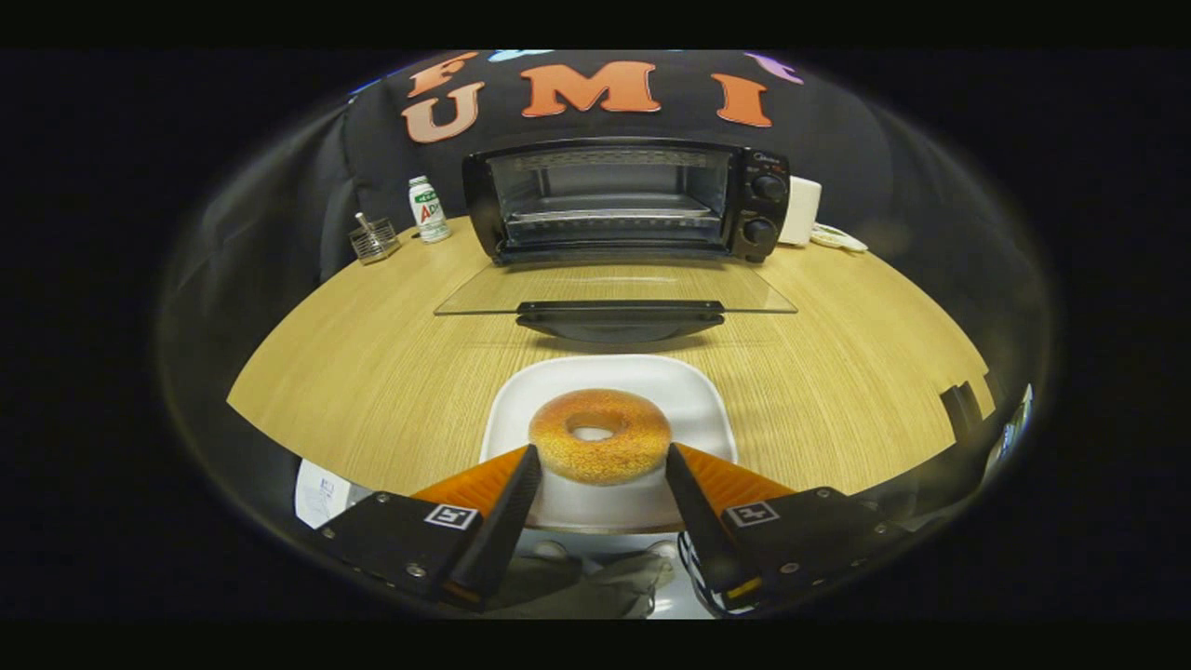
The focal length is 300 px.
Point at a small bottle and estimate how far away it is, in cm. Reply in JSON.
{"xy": [428, 209], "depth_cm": 48.4}
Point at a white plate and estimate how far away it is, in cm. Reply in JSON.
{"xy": [684, 395], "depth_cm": 18.8}
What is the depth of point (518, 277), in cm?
34.5
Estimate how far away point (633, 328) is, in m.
0.21
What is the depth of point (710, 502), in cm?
8.4
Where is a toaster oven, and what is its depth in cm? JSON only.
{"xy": [626, 200], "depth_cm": 39.1}
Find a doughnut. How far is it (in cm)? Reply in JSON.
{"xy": [600, 448], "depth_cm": 14.0}
